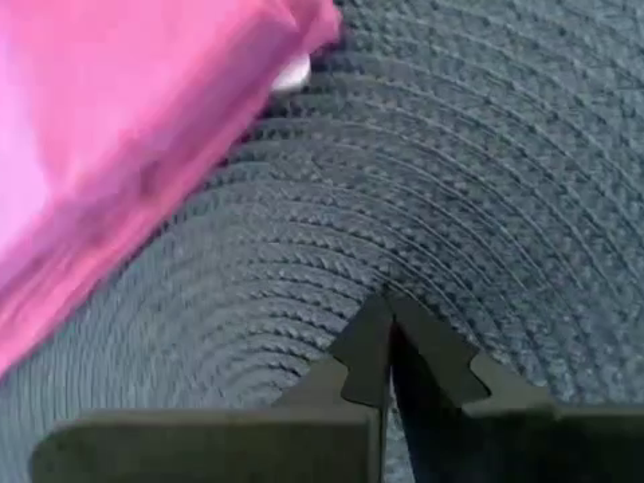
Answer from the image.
For point (314, 352) versus point (132, 388), the deeper object is point (132, 388).
For point (535, 239) versus point (137, 97), the deeper object is point (137, 97).
For point (612, 419) versus point (275, 130), the deeper object is point (275, 130).
The distance from the camera to point (285, 95) is 11 cm.
